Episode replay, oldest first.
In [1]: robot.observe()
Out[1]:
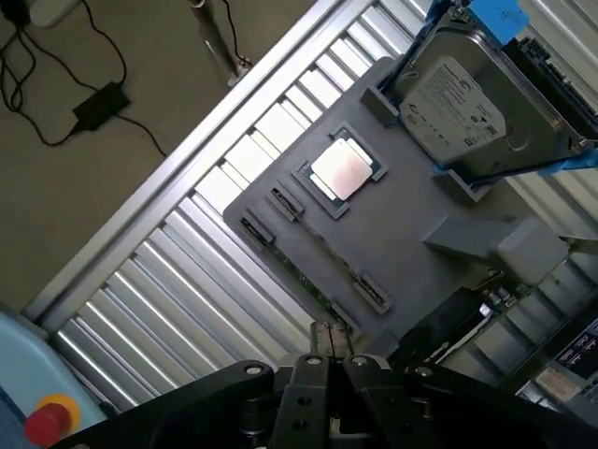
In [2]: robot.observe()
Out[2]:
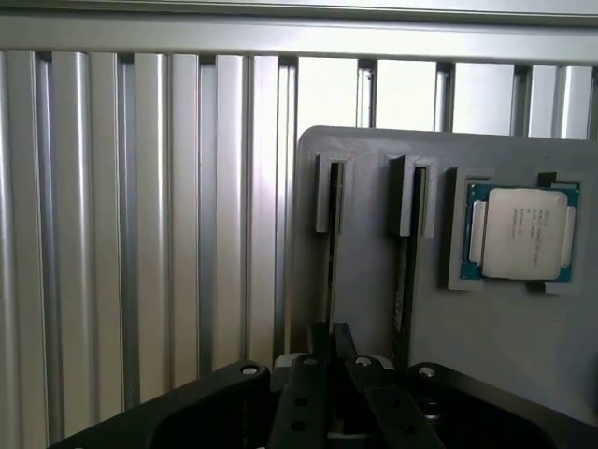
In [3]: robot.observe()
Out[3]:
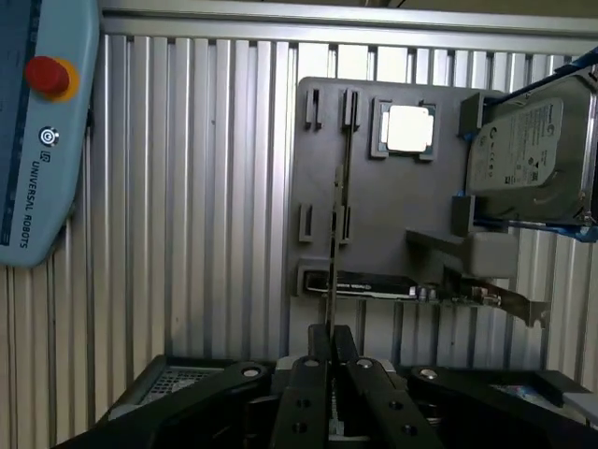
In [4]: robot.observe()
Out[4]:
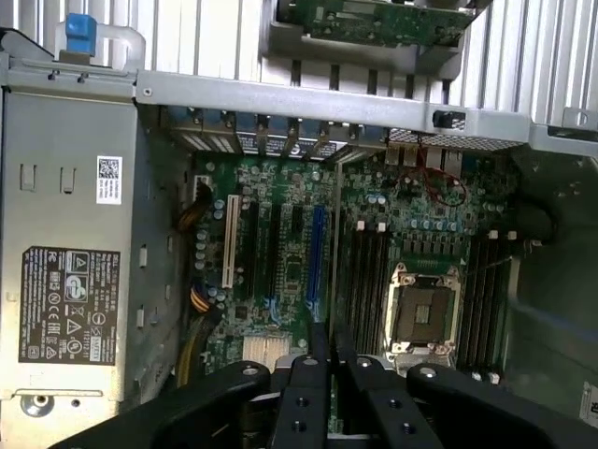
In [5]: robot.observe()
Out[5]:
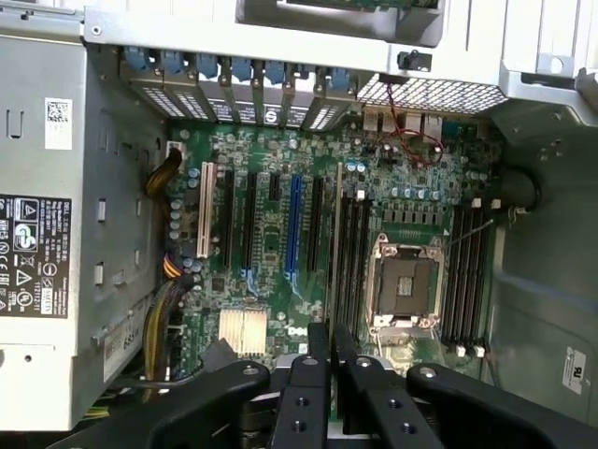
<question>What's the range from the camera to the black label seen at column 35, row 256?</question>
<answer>19.3 cm</answer>
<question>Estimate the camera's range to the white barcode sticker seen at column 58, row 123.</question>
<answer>18.9 cm</answer>
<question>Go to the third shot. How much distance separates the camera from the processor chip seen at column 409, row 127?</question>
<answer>34.7 cm</answer>
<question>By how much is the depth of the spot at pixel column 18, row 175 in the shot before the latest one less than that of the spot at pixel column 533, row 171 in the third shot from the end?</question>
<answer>7.4 cm</answer>
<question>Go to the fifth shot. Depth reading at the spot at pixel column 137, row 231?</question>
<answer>28.6 cm</answer>
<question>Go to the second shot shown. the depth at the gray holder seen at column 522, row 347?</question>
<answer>18.6 cm</answer>
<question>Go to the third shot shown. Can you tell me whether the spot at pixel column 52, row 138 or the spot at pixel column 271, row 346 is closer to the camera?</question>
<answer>the spot at pixel column 52, row 138</answer>
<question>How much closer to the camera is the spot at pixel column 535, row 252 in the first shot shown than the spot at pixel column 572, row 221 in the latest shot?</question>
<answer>9.9 cm</answer>
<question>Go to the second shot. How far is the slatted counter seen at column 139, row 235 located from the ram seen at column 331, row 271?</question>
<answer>9.8 cm</answer>
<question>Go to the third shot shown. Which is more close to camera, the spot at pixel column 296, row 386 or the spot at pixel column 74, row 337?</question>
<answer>the spot at pixel column 296, row 386</answer>
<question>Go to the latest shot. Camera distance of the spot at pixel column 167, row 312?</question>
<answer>27.1 cm</answer>
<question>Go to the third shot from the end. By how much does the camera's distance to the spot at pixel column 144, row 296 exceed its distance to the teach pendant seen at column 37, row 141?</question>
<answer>5.4 cm</answer>
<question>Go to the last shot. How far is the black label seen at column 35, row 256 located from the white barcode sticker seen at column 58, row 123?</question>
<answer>7.1 cm</answer>
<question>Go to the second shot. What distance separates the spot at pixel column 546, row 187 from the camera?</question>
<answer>17.0 cm</answer>
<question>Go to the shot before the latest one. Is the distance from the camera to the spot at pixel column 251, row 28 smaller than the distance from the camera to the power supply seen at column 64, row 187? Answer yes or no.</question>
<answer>no</answer>
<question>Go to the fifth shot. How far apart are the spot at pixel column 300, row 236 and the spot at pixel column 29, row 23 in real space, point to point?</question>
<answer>24.4 cm</answer>
